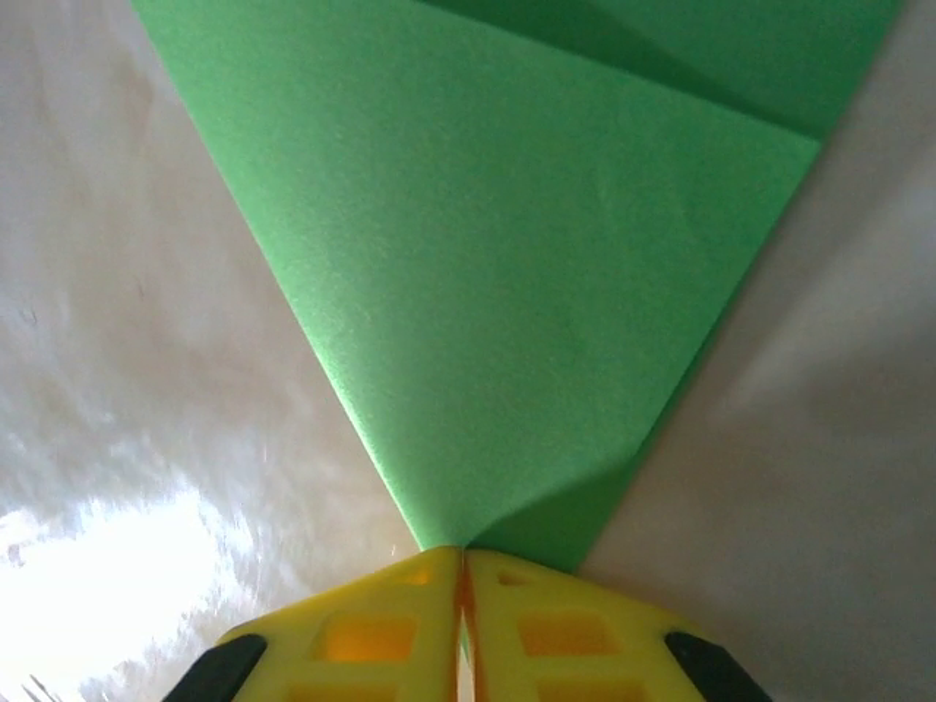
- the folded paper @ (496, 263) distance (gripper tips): 5.2 cm
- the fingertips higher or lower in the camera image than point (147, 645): higher
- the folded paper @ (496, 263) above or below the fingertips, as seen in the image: above
